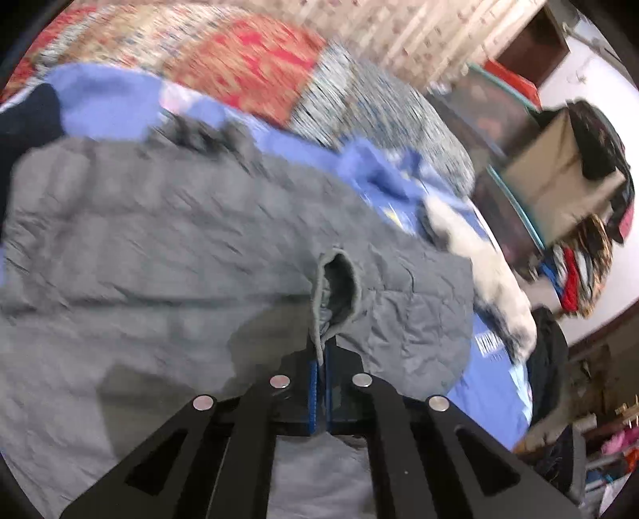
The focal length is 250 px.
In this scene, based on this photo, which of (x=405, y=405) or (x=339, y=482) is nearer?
(x=405, y=405)

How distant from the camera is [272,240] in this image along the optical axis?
0.752 ft

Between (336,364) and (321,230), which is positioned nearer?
(336,364)

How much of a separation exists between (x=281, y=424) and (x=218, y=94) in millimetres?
448

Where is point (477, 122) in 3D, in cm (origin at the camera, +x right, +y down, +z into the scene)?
(71.1, -67.5, 78.1)

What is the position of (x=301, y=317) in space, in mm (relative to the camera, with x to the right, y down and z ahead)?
(-17, 40, 216)

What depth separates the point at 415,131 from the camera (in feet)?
1.623

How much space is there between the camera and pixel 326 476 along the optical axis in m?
0.154

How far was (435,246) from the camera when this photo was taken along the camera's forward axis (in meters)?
0.414

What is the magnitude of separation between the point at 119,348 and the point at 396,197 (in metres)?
0.511

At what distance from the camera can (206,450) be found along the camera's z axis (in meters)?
0.049

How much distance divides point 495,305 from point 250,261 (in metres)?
0.441

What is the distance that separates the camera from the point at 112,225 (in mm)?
150

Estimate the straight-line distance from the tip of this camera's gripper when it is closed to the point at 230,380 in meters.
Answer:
0.091

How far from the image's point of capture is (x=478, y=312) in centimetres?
40.2

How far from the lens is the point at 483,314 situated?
1.330 feet

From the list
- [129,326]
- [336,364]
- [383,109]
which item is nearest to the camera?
[336,364]

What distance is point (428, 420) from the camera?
0.191 feet

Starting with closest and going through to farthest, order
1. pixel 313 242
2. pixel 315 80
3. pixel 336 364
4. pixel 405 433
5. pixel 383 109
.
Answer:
pixel 405 433 < pixel 336 364 < pixel 313 242 < pixel 315 80 < pixel 383 109

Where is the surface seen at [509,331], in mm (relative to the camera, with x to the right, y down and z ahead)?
(385, 120, 381)

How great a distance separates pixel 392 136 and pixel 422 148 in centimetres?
10.7

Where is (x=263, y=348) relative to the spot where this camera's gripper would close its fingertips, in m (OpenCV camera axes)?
(-0.046, 0.027, 0.059)

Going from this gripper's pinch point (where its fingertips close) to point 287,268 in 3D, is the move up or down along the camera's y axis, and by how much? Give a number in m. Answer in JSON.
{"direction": "up", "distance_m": 0.038}

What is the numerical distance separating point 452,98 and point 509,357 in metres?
1.237

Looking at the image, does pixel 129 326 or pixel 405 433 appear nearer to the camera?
pixel 405 433

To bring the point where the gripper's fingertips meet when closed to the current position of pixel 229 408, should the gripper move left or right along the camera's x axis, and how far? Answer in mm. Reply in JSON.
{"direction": "left", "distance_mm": 29}

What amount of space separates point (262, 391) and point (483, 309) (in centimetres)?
46.8
